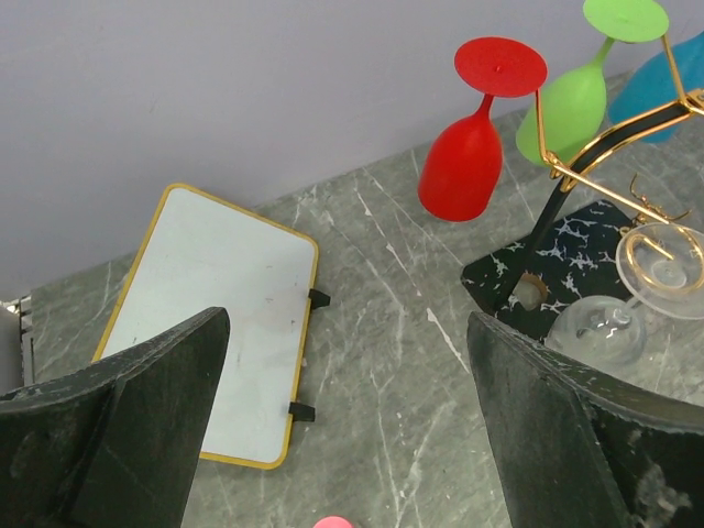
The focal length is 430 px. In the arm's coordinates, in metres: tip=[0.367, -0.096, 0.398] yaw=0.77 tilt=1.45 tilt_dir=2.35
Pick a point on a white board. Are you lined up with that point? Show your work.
White board: at (209, 253)
Spot straight below the gripper: (374, 476)
Error right in the image ≈ -0.190 m
Error up in the image ≈ 0.226 m
Image right, in the arm's axes = (cos(yaw), sin(yaw)) = (cos(0.77), sin(0.77)) = (0.718, 0.696)
Image up, in the arm's axes = (-sin(yaw), cos(yaw)) = (-0.696, 0.718)
Move = error right × image right + error up × image up = -0.190 × (0.718, 0.696) + 0.226 × (-0.696, 0.718) = (-0.294, 0.030) m
Goal = tip + move = (0.367, -0.096) + (-0.294, 0.030) = (0.073, -0.066) m
Length of the move = √((-0.294)² + 0.030²) = 0.296 m
Lined up (within 0.02 m)? 0.296 ≥ 0.02, so no
